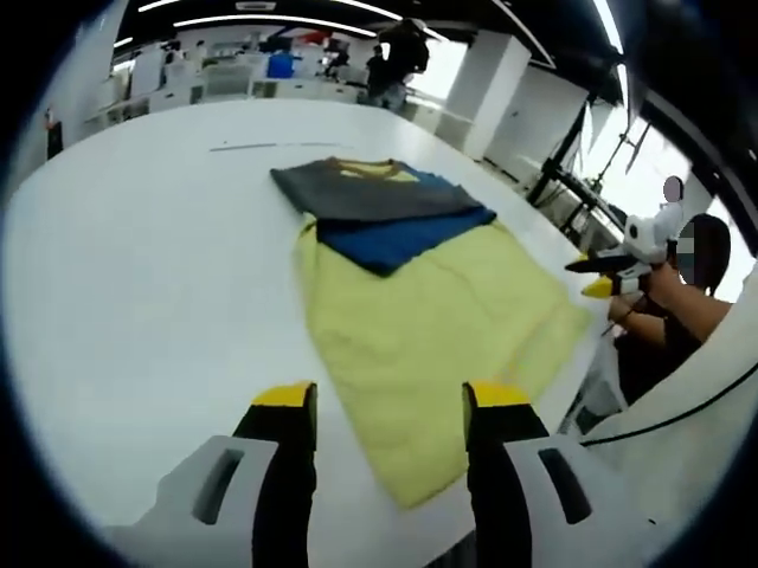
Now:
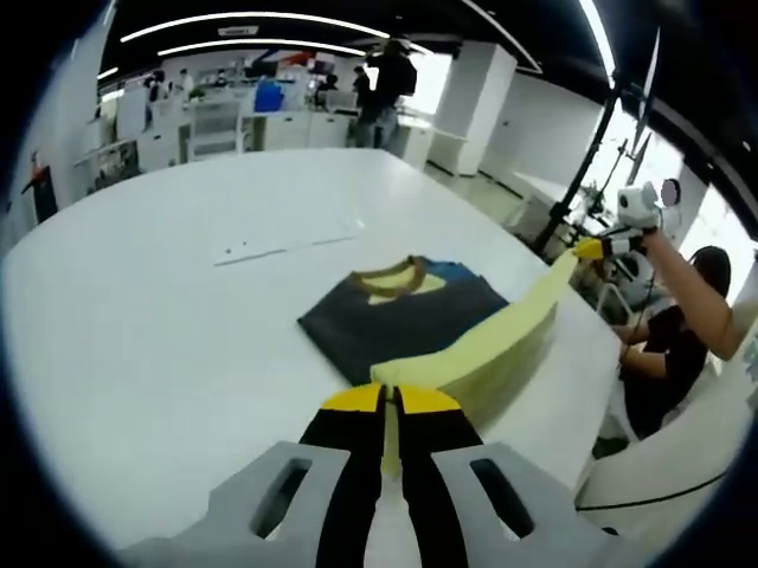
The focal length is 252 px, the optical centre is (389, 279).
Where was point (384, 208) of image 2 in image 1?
[374, 136]
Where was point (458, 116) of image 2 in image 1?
[468, 101]
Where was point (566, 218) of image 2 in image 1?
[558, 171]
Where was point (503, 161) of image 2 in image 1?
[510, 148]
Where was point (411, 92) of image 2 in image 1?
[422, 69]
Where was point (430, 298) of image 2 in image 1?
[403, 184]
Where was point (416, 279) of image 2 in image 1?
[391, 172]
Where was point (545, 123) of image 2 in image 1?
[554, 117]
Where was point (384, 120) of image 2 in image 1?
[392, 94]
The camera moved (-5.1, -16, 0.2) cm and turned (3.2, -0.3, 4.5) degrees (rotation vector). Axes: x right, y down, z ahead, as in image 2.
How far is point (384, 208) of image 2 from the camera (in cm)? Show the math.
Same point in image 1: (374, 136)
Lens distortion: too large to triangulate
Depth ≈ 58.4 cm
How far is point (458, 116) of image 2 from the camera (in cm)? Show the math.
Same point in image 1: (468, 101)
Lens distortion: too large to triangulate
Depth ≈ 347.4 cm
